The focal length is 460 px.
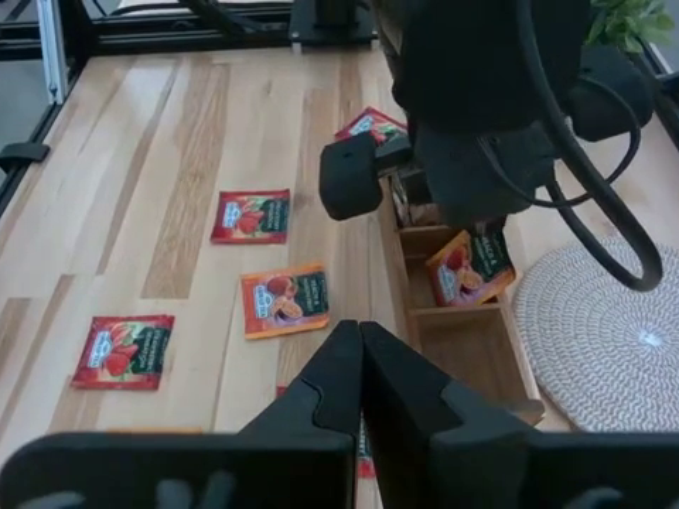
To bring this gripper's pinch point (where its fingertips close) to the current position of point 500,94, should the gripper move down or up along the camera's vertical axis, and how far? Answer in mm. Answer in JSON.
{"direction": "up", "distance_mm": 75}

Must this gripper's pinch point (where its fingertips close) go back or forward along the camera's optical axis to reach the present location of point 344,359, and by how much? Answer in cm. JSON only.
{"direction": "back", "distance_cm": 2.7}

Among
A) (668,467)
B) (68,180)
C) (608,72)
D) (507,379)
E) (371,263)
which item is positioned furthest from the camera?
(68,180)

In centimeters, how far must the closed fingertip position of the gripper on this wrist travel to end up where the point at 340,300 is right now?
29.6

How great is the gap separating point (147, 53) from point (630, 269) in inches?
25.63

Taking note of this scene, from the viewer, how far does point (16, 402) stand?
0.354m

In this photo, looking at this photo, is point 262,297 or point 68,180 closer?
point 262,297

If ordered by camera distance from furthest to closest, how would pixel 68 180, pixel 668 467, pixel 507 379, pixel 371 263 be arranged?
pixel 68 180 > pixel 371 263 > pixel 507 379 > pixel 668 467

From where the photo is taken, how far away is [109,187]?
0.492 meters

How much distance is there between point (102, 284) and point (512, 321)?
356mm

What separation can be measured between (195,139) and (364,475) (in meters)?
0.405

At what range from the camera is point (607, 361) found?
1.179 ft

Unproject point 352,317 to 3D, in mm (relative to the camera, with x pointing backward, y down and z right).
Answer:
(-394, 54, 11)

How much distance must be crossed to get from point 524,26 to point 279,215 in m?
0.333

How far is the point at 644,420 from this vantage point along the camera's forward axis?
1.091ft

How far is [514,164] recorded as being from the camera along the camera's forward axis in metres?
0.212

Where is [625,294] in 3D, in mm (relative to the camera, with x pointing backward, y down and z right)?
(-392, 34, 237)

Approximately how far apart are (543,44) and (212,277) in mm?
336

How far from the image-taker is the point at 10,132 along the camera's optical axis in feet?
6.252

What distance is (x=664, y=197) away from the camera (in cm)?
46.1

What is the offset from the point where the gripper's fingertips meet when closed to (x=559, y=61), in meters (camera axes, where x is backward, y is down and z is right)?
(-0.050, -0.085, 0.070)

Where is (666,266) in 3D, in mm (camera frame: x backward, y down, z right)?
(-406, 10, 279)

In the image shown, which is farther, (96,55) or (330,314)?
(96,55)

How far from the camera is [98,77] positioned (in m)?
0.617

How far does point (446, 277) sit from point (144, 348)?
0.846 ft

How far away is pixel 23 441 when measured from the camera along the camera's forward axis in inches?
13.20
